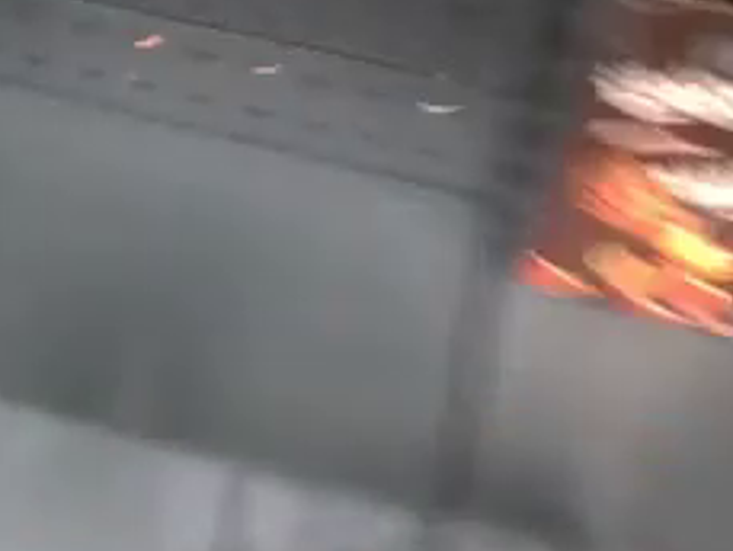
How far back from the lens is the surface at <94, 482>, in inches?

15.3

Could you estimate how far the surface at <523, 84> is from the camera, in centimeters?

44.2

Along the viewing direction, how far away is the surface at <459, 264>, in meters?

0.484

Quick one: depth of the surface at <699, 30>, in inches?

14.5

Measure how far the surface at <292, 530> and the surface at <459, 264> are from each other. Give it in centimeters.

15.3

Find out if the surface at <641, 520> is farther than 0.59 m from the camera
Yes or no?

No

